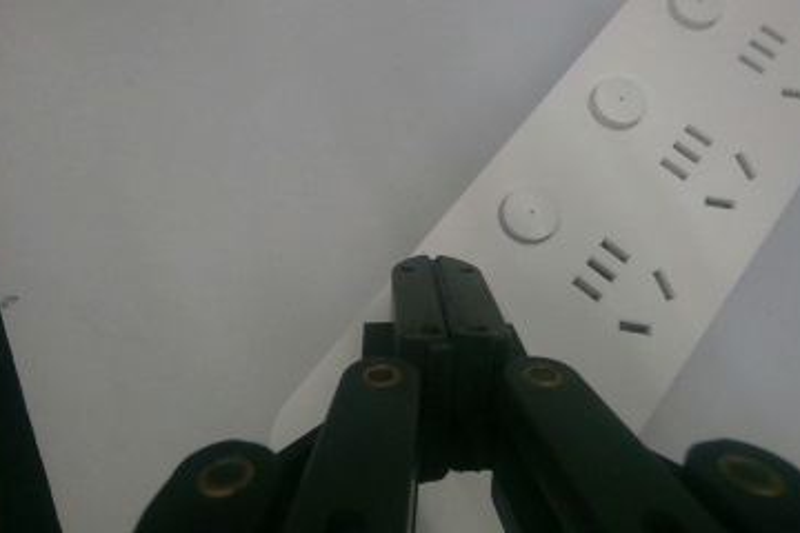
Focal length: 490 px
Input: Please provide the camera-relative position of the round button as an (x, y, z) triple in cm, using the convention x right, y up, z backward.
Output: (3.8, 1.3, -12.3)
Input: position of the power strip wrt camera, x right, y up, z backward, units cm?
Output: (8.3, 2.7, -13.0)
